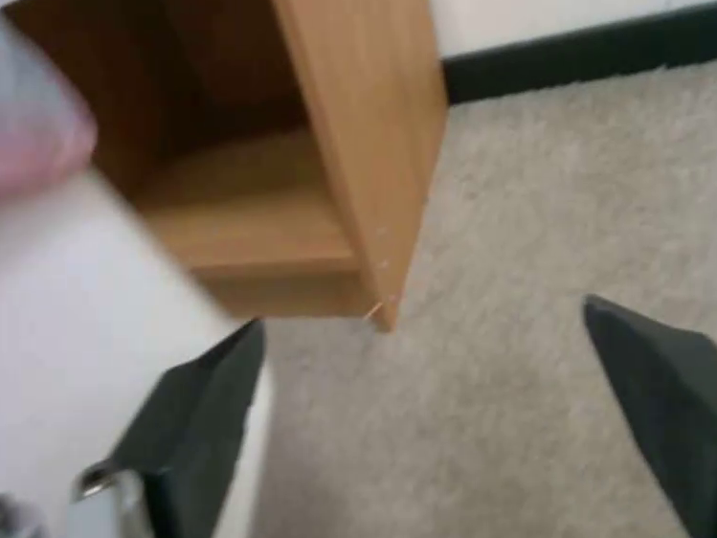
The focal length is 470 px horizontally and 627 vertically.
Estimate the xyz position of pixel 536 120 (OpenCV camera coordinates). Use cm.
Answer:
(22.7, -14.2, 58.0)

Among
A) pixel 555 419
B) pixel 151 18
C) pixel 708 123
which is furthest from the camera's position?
pixel 151 18

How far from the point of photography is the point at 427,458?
1.188ft

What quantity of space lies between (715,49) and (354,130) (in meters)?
0.474

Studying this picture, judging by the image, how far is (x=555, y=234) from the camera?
1.492ft

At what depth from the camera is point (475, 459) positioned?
1.144 feet

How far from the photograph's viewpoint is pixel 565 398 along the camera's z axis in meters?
0.351

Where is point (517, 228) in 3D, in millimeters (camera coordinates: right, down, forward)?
(166, -32, 475)

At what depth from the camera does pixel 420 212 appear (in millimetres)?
534

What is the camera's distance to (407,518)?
34.1 centimetres

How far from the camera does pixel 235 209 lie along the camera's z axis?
52.8 cm

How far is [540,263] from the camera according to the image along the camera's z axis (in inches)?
17.24

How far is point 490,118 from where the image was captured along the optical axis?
617 mm

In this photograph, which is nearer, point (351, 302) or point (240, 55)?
point (351, 302)

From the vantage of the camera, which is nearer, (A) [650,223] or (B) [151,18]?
(A) [650,223]

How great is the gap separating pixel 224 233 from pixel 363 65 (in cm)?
20.2

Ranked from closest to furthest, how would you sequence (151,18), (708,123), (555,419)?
(555,419) < (708,123) < (151,18)

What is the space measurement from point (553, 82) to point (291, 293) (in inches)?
16.30

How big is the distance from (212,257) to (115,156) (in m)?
0.247

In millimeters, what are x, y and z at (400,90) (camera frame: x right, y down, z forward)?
(46, -144, 502)

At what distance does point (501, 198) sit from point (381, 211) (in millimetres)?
154

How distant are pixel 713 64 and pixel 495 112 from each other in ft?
0.851
